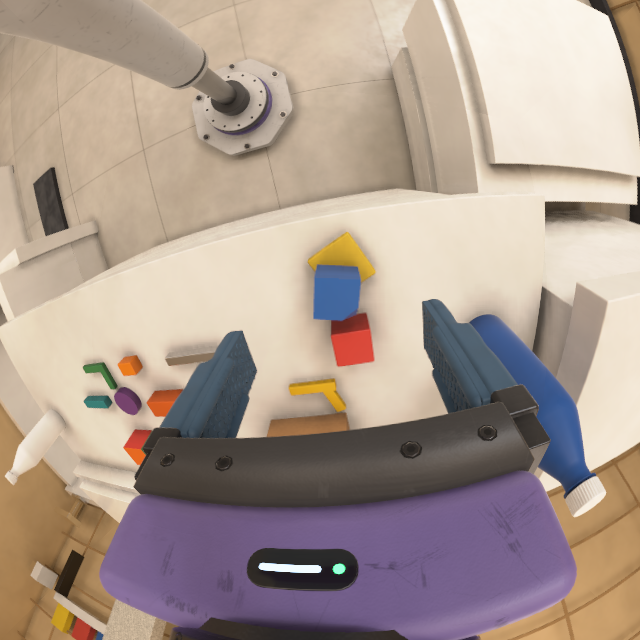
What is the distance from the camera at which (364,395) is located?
0.369m

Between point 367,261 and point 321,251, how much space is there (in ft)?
0.151

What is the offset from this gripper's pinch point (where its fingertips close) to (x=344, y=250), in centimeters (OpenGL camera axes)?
(1.6, 7.7, -12.1)

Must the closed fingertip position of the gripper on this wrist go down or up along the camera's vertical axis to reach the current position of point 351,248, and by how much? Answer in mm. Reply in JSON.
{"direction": "up", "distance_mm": 79}

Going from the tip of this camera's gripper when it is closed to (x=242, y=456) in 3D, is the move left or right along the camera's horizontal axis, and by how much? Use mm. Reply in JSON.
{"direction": "left", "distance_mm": 26}

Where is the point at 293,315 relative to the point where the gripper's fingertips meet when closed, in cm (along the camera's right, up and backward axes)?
(-3.7, 1.5, -16.9)

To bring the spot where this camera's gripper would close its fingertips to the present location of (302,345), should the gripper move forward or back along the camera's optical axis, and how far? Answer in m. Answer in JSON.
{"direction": "forward", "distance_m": 0.186}

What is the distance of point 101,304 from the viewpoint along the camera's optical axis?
0.328 m

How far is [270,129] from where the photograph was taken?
0.829 metres

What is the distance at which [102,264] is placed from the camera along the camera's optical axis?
1088mm

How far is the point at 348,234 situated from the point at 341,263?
30 mm

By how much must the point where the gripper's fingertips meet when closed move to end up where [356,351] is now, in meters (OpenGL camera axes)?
(0.029, -0.022, -0.139)

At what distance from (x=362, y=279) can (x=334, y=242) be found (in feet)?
0.153

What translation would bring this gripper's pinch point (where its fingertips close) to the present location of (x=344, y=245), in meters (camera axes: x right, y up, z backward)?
(0.016, 0.081, -0.119)

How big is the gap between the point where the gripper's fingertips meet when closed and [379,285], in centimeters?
16.4

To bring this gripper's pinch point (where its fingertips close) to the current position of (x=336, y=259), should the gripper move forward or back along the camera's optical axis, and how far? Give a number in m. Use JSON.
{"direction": "forward", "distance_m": 0.125}

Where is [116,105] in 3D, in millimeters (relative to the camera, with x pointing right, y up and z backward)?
(-873, 920, -782)

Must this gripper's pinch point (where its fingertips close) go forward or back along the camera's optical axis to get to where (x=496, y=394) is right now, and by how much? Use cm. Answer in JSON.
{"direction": "back", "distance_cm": 8.1}

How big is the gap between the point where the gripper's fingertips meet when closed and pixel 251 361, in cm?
4.8

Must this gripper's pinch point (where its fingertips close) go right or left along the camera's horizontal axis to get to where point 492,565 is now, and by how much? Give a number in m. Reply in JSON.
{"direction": "right", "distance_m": 0.019}
